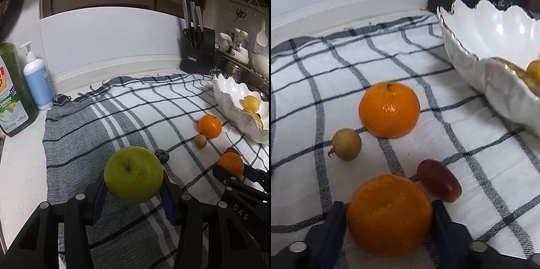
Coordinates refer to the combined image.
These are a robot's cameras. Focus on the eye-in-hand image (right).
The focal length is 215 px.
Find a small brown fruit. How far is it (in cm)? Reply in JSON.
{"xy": [346, 144], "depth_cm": 15.2}
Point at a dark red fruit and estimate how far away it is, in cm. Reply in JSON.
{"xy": [438, 179], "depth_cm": 13.0}
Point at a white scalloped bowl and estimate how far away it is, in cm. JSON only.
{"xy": [505, 84], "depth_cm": 11.6}
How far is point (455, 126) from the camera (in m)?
0.176
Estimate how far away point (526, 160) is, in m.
0.148
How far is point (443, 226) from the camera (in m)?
0.092
